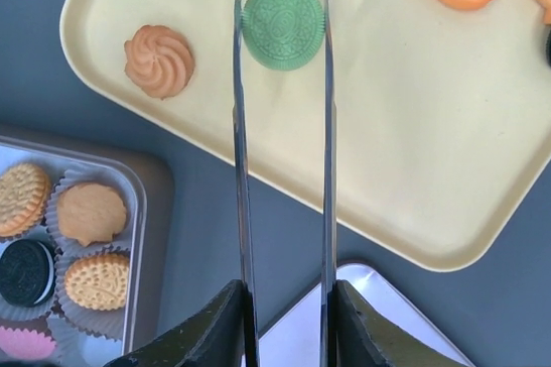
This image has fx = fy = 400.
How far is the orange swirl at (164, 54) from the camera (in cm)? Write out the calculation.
True span ≈ 4.1 cm
Edges: (136, 83), (183, 36)
Apparent span = sqrt((183 - 136)^2 + (83 - 36)^2) = 66 px
Depth = focal length * true span / apparent span = 400 * 4.1 / 66 = 24.8 cm
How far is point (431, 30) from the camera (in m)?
0.244
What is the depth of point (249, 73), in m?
0.250
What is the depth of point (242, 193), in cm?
26.8
